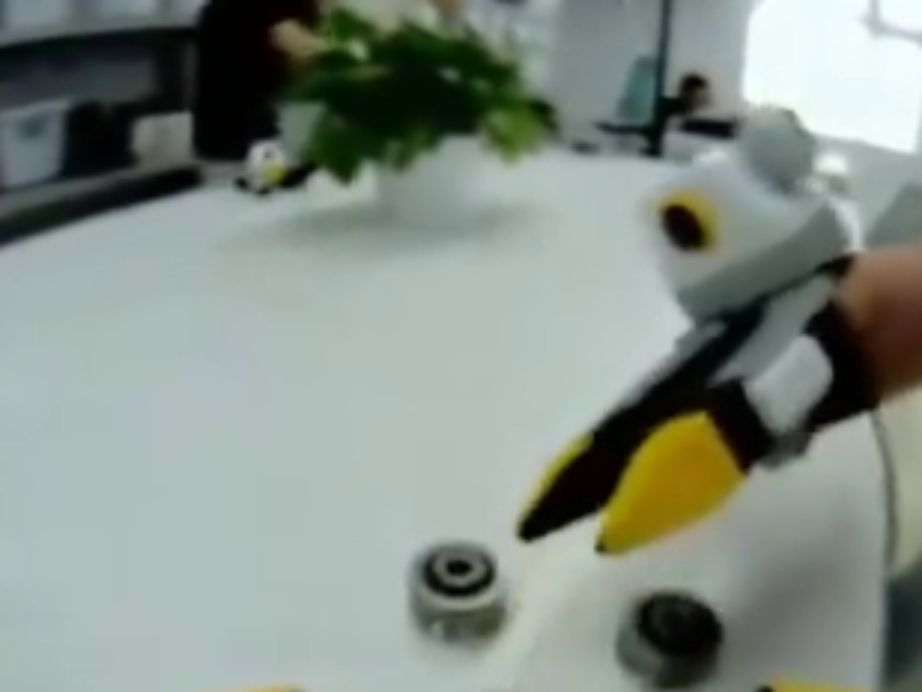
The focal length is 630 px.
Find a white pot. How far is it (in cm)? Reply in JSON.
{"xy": [434, 192], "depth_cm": 80.6}
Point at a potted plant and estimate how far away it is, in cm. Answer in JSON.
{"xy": [416, 102], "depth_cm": 71.5}
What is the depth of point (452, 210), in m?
0.834
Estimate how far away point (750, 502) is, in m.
0.335
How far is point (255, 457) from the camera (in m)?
0.344
